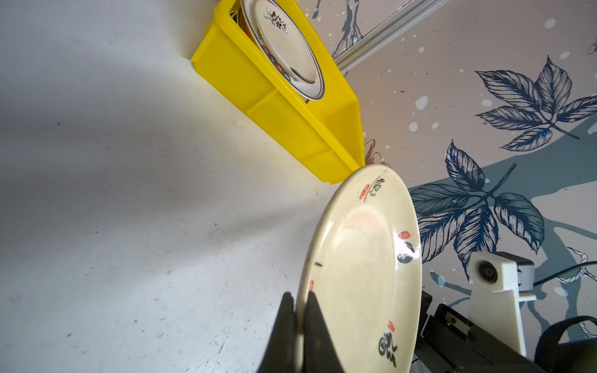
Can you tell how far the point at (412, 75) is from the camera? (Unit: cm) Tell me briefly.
Looks like 58.3 cm.

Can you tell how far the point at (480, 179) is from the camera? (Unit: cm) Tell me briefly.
Looks like 50.7 cm.

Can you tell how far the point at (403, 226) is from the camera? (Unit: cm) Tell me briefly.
Looks like 17.4 cm.

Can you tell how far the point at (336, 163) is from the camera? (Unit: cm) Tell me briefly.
Looks like 42.5 cm.

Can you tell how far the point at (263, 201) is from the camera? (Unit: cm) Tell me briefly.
Looks like 33.3 cm.

